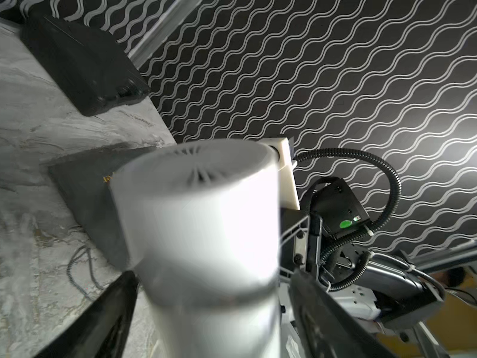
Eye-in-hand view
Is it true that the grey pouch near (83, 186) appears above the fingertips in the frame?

yes

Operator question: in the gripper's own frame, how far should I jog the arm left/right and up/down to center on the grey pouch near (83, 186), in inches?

8.6 in to the left and 3.3 in down

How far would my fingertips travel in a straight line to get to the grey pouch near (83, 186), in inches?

12.7 in

